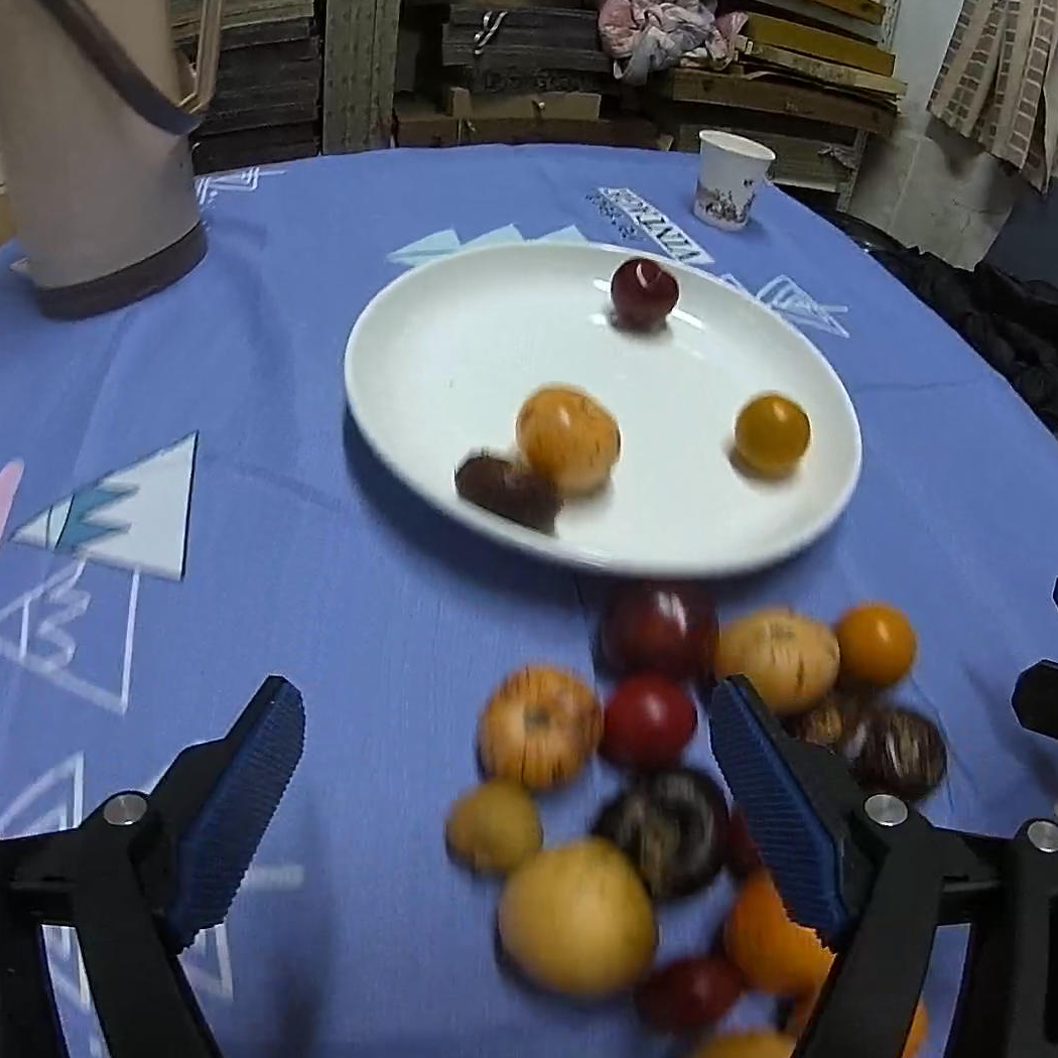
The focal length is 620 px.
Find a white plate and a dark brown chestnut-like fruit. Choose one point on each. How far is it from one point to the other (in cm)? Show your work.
White plate: at (406, 338), depth ≈ 31.6 cm
Dark brown chestnut-like fruit: at (507, 489), depth ≈ 22.2 cm
Difference in the image plane ≈ 10.1 cm
Depth difference = 31.6 − 22.2 = 9.4 cm
Distance = √(difference in the image plane² + depth difference²) = √(10.1² + 9.4²) = 13.8 cm
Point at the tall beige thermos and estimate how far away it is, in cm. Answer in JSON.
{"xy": [89, 86], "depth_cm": 25.4}
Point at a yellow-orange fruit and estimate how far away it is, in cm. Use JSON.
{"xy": [771, 435], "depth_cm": 26.6}
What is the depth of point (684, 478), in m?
0.282
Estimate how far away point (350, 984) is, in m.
0.143
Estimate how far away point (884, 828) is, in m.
0.066
